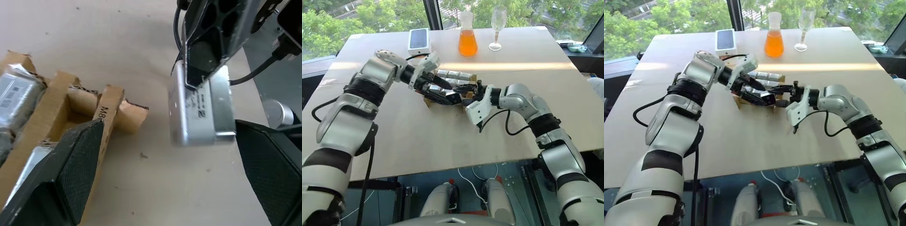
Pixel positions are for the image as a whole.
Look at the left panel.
Estimate the real-world distance between point x=101, y=128 and the tray at pixel x=106, y=105. Report lengths in cm. Format: JSON
Answer:
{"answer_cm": 6.1}
Distance of the tray at pixel x=106, y=105 from the lens (cm)? Format: JSON
Answer:
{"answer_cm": 16.1}
Work out whether point x=101, y=128 or point x=253, y=170 is the more distant one. Format: JSON
Answer:
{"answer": "point x=101, y=128"}
Which is farther away in this picture, point x=25, y=169 or point x=86, y=127? Format: JSON
Answer:
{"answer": "point x=25, y=169"}
the depth at point x=223, y=125 (cm)? Format: JSON
Answer:
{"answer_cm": 8.8}
Please report the distance between the lens and point x=47, y=30. Report lengths in cm. Format: JSON
Answer:
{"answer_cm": 20.8}
Give the 3D distance separating point x=25, y=169 and point x=86, y=127. Report lengths in cm. Format: JSON
Answer:
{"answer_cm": 6.0}
Estimate the camera's range to point x=200, y=101. Report lengths in cm. Format: JSON
Answer:
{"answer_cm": 8.9}
